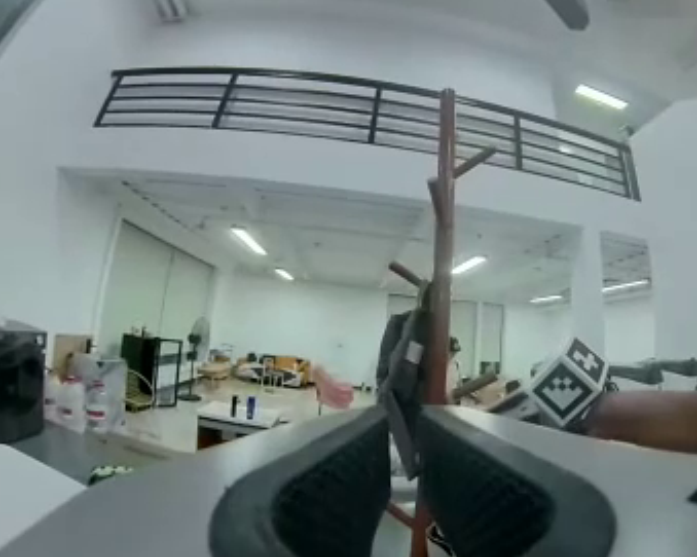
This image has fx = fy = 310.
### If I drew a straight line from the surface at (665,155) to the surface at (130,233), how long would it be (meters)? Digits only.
6.92

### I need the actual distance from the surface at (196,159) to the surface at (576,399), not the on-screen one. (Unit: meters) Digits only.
3.07

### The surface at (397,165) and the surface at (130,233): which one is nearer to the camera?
surface at (397,165)

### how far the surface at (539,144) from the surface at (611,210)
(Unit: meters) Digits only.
1.07

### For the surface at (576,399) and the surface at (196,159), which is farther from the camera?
surface at (196,159)

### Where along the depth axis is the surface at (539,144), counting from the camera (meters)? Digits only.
2.79

